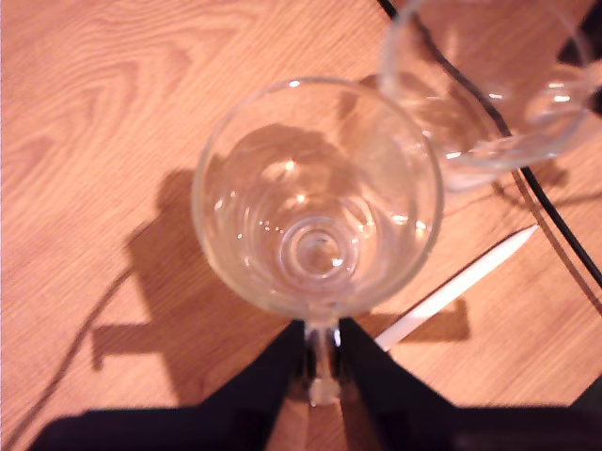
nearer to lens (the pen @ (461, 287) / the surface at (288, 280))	surface at (288, 280)
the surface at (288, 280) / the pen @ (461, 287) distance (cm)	12
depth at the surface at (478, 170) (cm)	24
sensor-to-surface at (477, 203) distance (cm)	23
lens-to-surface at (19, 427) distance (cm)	20
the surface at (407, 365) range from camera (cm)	22
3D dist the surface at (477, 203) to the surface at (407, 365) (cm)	10
